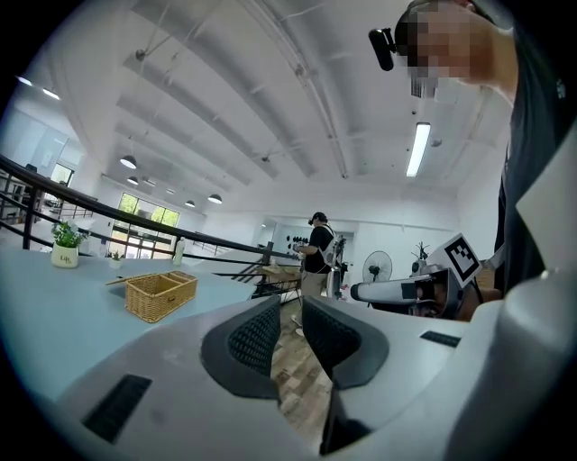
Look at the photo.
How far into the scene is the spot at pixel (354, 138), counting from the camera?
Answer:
About 224.8 cm
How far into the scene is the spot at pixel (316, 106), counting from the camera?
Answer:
About 182.4 cm
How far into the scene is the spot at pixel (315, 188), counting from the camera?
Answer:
About 410.9 cm
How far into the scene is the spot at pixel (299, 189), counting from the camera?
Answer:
About 441.0 cm
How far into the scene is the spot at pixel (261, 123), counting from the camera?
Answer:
About 273.9 cm
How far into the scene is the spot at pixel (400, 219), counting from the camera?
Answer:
About 267.5 cm
